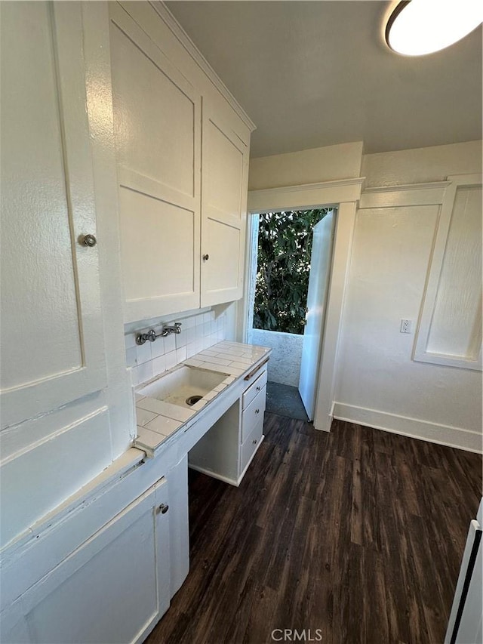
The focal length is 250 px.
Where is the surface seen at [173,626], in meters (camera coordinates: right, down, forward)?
(-0.28, 1.28, 1.06)

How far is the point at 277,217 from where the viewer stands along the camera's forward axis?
124 inches

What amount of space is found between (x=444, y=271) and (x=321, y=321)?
1.03 metres

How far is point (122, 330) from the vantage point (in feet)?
2.58

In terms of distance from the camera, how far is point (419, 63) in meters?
1.15

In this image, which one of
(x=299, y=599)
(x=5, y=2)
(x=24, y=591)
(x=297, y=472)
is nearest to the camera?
(x=5, y=2)

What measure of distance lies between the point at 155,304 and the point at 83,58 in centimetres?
75

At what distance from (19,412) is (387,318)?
97.8 inches

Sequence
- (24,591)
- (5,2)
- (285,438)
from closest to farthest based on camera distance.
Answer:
(5,2) → (24,591) → (285,438)

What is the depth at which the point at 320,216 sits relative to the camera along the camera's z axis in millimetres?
3188

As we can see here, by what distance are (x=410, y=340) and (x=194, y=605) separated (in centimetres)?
230

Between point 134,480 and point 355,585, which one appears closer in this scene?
point 134,480

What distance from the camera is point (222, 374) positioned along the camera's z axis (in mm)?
1548

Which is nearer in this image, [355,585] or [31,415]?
[31,415]

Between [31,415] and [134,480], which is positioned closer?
[31,415]

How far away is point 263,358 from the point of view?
6.09 ft

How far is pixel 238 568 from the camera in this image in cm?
127

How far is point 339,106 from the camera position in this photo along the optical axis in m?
1.46

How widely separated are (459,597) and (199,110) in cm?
215

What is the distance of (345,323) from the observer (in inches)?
94.5

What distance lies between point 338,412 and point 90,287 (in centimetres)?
258

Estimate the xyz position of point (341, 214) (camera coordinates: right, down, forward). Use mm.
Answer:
(776, -838, 1947)

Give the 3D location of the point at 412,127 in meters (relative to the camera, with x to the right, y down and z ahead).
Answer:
(1.14, -1.29, 1.67)
